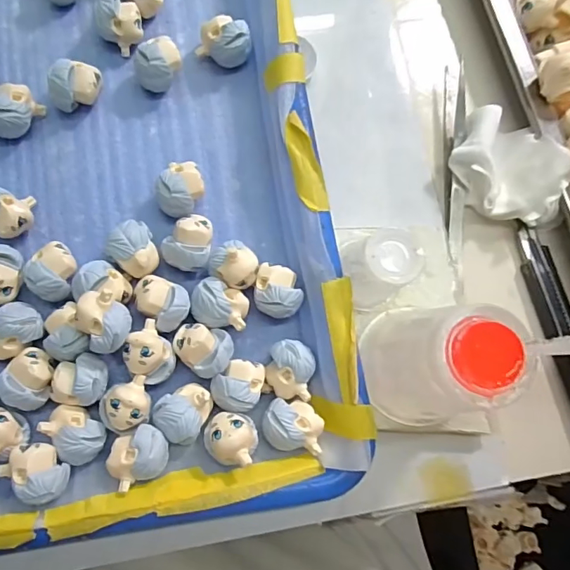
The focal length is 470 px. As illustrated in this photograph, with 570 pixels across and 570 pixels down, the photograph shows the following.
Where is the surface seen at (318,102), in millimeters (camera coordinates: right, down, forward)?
(17, -104, 285)

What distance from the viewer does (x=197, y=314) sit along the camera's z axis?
0.744ft

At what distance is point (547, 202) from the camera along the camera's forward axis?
0.273 metres

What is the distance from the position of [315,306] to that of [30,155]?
6.61 inches

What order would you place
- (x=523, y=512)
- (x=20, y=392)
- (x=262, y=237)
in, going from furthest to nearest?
(x=523, y=512) > (x=262, y=237) > (x=20, y=392)

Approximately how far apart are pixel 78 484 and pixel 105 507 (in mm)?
19

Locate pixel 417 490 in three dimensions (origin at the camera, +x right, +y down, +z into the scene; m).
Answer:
(0.064, 0.104, 0.248)

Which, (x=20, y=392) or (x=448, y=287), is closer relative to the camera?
(x=20, y=392)

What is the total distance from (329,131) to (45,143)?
0.516 feet

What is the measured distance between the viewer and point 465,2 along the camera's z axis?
0.314 metres

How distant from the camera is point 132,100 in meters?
0.254

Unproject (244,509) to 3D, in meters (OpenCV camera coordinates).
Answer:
(-0.019, 0.100, 0.206)

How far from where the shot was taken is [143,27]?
0.867ft

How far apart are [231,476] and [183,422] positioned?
1.28 inches

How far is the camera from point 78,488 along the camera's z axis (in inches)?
7.67

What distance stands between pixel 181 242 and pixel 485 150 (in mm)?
166

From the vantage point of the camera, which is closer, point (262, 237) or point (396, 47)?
point (262, 237)

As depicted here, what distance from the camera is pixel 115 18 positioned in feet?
0.796

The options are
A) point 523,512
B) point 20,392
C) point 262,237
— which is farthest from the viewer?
point 523,512

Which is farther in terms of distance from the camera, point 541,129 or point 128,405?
point 541,129

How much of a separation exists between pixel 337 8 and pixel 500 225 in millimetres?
158

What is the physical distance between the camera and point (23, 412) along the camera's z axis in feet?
0.675

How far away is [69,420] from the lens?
0.199 m
